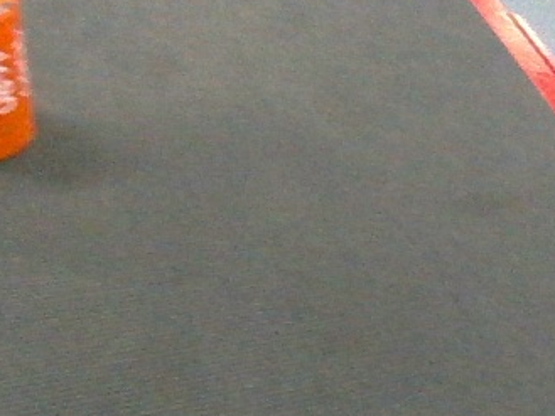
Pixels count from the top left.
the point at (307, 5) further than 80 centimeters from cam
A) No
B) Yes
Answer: A
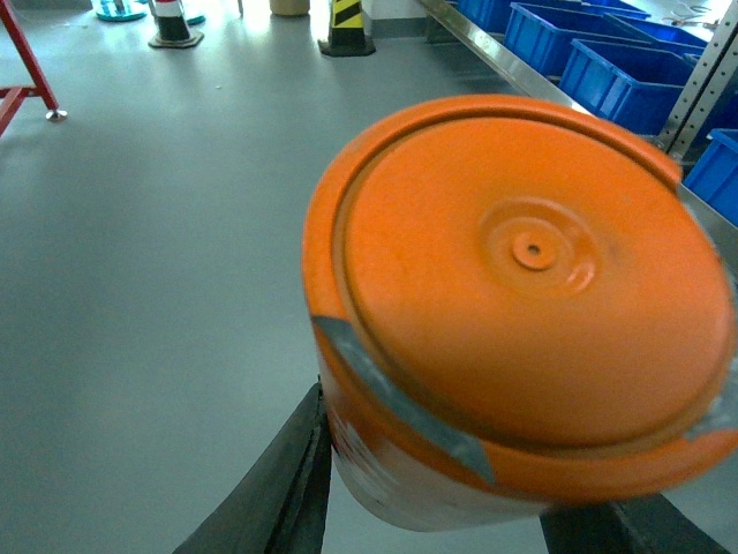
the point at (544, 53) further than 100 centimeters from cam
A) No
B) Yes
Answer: B
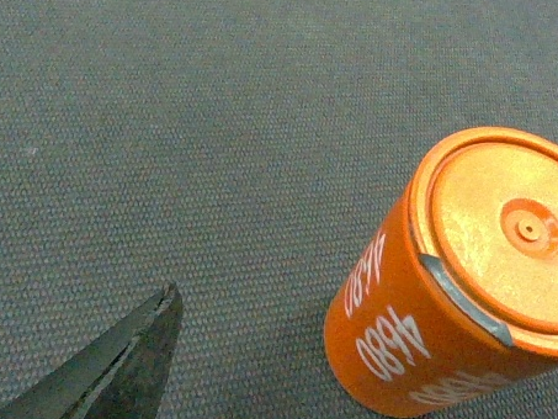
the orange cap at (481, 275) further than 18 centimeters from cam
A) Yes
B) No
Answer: B
